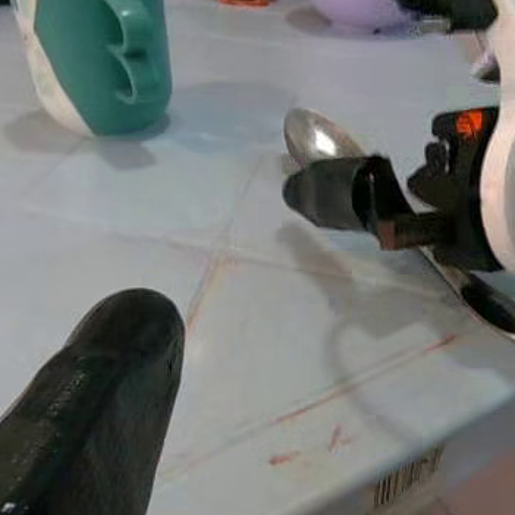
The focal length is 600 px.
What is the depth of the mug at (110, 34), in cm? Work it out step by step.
Physical size ≈ 7.1 cm
Edge pixels: (25, 43), (164, 29)
Size in pixels = √((164 - 25)² + (43 - 29)²) = 140 px
Distance from the camera = focal length × physical size / size in pixels = 600 × 7.1 / 140 = 30.4 cm
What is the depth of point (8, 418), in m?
0.06
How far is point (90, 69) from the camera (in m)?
0.30
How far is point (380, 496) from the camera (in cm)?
19.2
